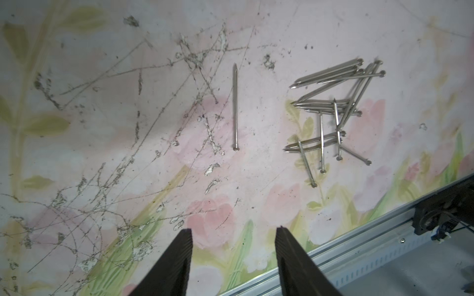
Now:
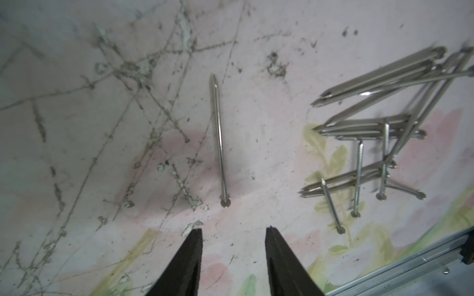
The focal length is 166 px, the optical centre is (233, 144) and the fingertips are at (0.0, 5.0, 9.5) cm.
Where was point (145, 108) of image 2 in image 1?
[196, 79]
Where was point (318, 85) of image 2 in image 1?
[293, 75]
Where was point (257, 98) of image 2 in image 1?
[258, 80]
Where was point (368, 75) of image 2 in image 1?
[321, 72]
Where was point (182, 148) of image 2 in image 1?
[213, 107]
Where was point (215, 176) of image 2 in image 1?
[230, 129]
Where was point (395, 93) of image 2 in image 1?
[339, 83]
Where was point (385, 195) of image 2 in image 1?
[342, 157]
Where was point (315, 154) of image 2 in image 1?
[293, 121]
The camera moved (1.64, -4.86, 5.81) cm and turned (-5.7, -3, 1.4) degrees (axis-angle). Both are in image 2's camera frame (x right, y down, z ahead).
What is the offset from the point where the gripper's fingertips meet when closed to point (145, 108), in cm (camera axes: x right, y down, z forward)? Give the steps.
Same point in image 1: (196, 79)
Lens distortion: small
With the camera's turn undone = (196, 79) rotated by (5.7, 3, -1.4) degrees = (202, 61)
Parallax in x = 202 - 145 = 57 px
Pixels from centre = 202 - 233 = -31 px
Depth = (focal length × move right - pixels from centre × move ahead) / parallax = (166 × 1.64 - (-31) × 5.81) / 57 = (272.24 - (-180.11)) / 57 = 452.35 / 57 = 7.9 cm
Right of the camera = (x - centre x) × depth / focal length = (145 - 233) × 7.9 / 166 = -4.2 cm
Down from the camera = (y - centre y) × depth / focal length = (108 - 144) × 7.9 / 166 = -1.7 cm
From the fingertips = (right, down, depth) - fingertips = (-4.2, -1.7, 7.9) - (0.0, 5.0, 9.5) = (-4.2, -6.7, -1.6) cm
Between the fingers? no
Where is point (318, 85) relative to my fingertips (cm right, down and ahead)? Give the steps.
Same point in image 1: (293, 75)
Lens distortion: small, but non-square pixels can throw off triangulation
Depth by eye ≈ 9.3 cm
Right of the camera ≈ 4.8 cm
Down from the camera ≈ -3.1 cm
From the fingertips = (right, down, depth) - fingertips = (4.8, -3.1, 9.3) - (0.0, 5.0, 9.5) = (4.8, -8.1, -0.2) cm
Between the fingers? no
